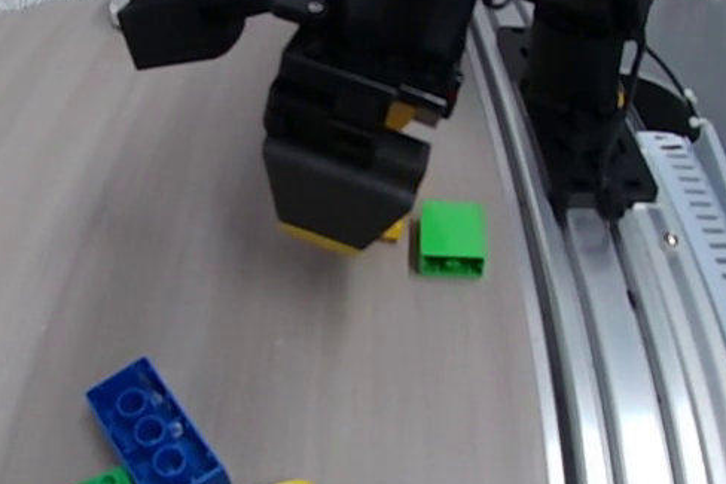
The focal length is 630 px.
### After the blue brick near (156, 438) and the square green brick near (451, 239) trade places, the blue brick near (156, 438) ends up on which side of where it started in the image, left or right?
right

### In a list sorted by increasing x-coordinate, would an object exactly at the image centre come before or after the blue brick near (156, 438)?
after

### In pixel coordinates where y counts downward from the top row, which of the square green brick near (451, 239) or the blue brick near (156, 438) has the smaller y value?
the square green brick

